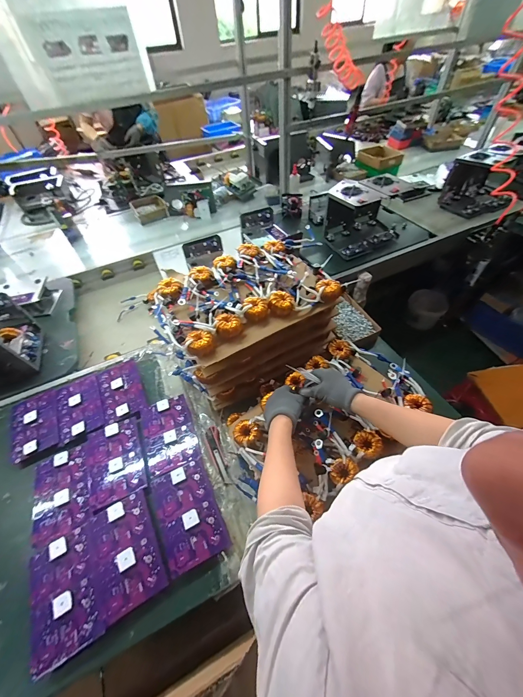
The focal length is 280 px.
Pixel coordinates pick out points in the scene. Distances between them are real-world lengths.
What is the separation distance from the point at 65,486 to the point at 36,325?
0.624m

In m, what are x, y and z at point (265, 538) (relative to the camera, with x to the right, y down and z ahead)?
(0.004, 0.236, 0.343)

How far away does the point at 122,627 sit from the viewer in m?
0.523

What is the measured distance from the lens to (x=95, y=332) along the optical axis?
1.114 meters

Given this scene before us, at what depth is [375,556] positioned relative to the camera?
0.758 ft

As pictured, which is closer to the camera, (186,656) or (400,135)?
(186,656)

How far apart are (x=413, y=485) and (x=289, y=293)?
0.507 metres

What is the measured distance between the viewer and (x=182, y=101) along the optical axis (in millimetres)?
2094

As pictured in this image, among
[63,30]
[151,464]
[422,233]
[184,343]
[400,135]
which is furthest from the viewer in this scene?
[400,135]

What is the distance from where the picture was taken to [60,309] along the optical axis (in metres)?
1.118

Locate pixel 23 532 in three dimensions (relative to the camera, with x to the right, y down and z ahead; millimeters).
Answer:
(-560, 434, 650)

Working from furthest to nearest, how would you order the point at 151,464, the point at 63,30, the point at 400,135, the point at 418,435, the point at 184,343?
1. the point at 400,135
2. the point at 63,30
3. the point at 151,464
4. the point at 184,343
5. the point at 418,435

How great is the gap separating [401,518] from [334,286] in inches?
20.83

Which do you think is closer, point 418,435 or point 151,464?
point 418,435

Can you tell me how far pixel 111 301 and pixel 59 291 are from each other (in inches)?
8.10

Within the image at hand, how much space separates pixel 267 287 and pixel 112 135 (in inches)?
76.32

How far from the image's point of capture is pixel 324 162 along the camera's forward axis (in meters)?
1.775

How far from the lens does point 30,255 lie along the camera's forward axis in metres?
1.357

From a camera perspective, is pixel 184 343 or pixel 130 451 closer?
pixel 184 343

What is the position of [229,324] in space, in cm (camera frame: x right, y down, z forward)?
(-7.4, -5.6, 63.1)

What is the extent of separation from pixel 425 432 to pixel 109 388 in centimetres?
82.7

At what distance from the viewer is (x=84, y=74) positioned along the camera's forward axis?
0.864 meters

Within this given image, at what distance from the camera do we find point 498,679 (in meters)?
0.136
